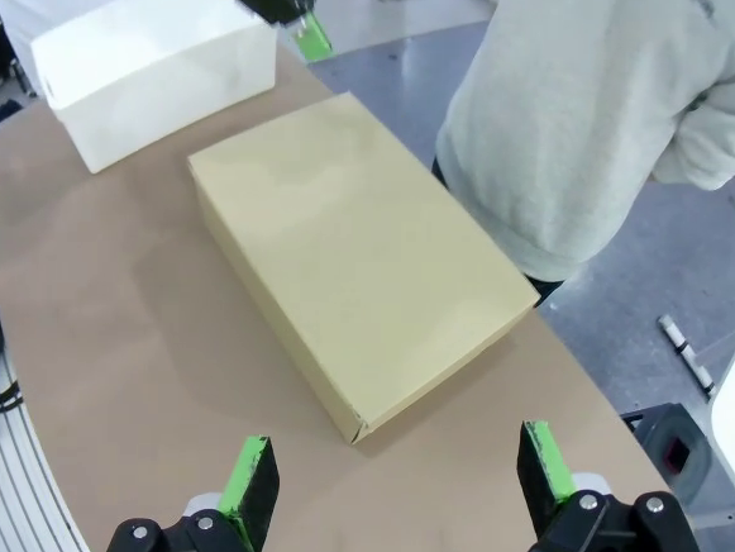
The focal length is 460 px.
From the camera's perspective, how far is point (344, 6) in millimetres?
2253

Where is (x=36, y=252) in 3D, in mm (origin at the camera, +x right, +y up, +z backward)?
(-451, 37, -518)

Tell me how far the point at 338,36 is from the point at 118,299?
203.9 centimetres

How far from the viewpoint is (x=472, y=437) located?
43.8 cm

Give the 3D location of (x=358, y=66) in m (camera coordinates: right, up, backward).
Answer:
(-0.034, 0.989, -2.033)

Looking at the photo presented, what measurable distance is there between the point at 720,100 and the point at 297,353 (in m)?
0.495

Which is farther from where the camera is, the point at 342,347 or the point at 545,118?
the point at 545,118

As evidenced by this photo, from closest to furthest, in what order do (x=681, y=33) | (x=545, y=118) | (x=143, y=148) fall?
1. (x=681, y=33)
2. (x=545, y=118)
3. (x=143, y=148)

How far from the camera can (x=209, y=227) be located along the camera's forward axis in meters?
0.529

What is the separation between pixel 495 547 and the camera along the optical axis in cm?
38.5

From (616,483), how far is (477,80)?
0.518 m

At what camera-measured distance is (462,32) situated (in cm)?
222.0

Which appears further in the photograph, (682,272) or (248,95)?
(682,272)

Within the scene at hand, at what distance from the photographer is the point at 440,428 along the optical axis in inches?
17.39

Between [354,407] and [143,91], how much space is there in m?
0.482

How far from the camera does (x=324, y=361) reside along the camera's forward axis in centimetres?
35.9

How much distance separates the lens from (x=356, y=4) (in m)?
2.272

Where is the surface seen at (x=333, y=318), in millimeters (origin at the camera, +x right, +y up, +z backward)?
(-28, -34, -375)

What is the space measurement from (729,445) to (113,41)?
101.8cm

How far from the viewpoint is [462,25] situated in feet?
7.400

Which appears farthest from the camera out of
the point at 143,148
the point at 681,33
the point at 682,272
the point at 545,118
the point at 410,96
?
the point at 410,96

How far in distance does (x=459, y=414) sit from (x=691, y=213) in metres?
1.961

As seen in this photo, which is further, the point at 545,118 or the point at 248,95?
the point at 248,95
